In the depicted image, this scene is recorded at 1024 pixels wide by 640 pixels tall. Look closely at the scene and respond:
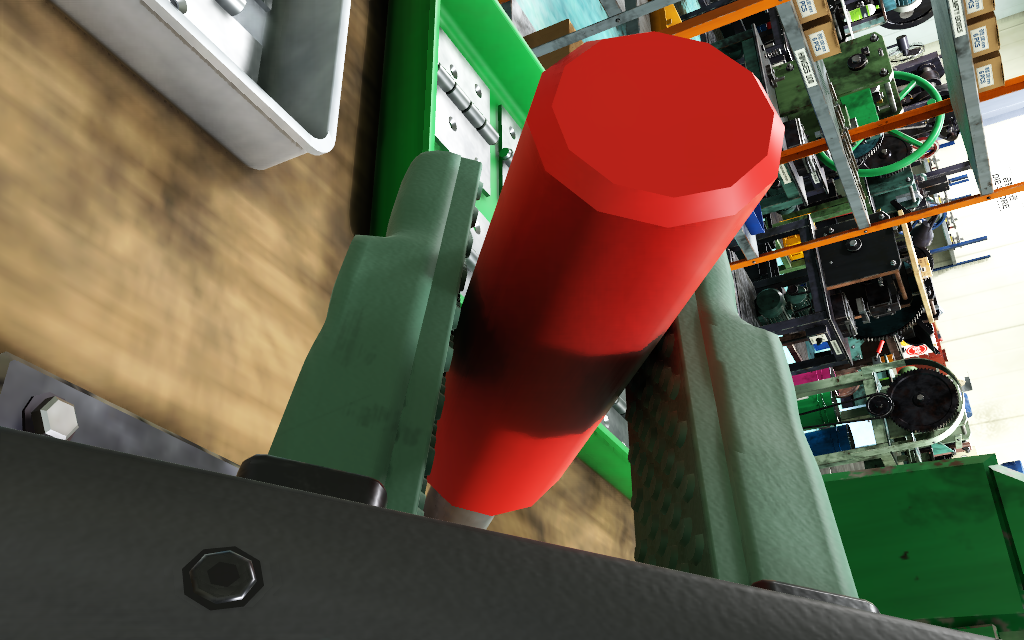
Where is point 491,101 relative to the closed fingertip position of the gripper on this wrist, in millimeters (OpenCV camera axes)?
(-22, -147, 558)

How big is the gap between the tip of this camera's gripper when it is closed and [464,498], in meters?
0.04

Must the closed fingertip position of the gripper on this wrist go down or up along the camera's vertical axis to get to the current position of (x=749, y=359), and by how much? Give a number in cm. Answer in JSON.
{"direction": "down", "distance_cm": 1.8}

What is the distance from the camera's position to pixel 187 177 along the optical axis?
0.40 meters

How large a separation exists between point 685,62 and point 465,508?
8.6cm

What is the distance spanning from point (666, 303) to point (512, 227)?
0.02 meters

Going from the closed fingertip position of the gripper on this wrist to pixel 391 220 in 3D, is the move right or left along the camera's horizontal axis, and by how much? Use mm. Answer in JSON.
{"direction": "left", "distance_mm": 23}

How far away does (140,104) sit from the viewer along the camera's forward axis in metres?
0.38

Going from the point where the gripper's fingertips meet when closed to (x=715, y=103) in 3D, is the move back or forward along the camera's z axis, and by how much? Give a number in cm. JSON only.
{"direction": "back", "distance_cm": 5.6}

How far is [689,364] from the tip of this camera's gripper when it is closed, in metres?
0.04

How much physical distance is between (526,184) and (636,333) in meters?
0.02

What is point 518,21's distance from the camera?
303.2 centimetres

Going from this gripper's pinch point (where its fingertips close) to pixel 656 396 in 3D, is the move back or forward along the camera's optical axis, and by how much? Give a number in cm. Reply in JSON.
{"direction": "back", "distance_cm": 3.2}

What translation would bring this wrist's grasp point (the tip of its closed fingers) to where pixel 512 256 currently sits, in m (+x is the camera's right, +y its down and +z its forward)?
(-0.007, 0.006, -0.047)

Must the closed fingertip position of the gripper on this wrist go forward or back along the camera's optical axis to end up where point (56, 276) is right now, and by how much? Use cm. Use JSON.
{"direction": "forward", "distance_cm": 17.2}

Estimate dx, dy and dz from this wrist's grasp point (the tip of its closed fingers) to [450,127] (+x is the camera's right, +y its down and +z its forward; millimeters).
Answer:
(-46, -111, 471)

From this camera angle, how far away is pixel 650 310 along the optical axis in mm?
105

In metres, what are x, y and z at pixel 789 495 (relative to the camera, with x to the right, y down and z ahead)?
(0.028, 0.018, 0.098)

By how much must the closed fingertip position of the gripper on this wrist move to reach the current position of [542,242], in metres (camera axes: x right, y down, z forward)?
(-0.004, 0.005, -0.053)

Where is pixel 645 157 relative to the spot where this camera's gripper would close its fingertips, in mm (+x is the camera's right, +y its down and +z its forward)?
(6, -2, -60)
